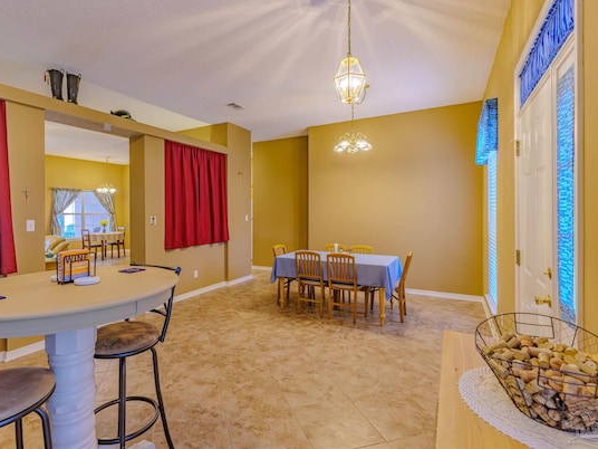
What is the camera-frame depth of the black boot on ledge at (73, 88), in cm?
360.0
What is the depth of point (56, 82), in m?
3.484
